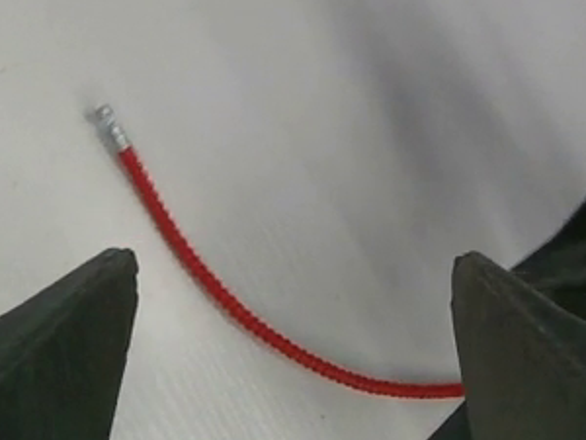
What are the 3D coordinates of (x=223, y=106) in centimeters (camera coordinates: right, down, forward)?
(-2.6, -4.3, 28.5)

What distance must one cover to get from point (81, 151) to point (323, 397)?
12.3 centimetres

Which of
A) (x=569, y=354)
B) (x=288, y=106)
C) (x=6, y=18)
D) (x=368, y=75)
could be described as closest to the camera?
(x=569, y=354)

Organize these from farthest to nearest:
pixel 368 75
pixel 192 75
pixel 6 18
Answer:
1. pixel 368 75
2. pixel 192 75
3. pixel 6 18

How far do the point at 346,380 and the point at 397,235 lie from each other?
6.9 cm

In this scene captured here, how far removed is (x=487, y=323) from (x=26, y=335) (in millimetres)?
70

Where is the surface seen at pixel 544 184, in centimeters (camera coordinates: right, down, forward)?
(12.8, -1.8, 38.4)

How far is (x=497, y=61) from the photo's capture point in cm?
38.5

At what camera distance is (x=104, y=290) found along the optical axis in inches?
5.13

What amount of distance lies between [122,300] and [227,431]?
127 millimetres

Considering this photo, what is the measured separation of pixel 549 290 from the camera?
0.792 feet

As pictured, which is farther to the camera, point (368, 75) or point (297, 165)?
point (368, 75)

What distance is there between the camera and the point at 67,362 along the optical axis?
110mm

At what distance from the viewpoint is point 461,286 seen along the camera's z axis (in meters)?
0.142

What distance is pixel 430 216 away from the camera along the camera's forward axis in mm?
333

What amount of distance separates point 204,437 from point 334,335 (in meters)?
0.065

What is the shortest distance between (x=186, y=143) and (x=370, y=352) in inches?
4.22

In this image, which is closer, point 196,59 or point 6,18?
point 6,18

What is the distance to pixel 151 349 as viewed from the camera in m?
0.248

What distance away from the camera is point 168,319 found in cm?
25.4

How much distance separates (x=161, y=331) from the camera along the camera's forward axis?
0.823ft

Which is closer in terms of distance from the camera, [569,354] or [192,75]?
[569,354]

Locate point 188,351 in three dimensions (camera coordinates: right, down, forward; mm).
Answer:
(-34, 43, 255)
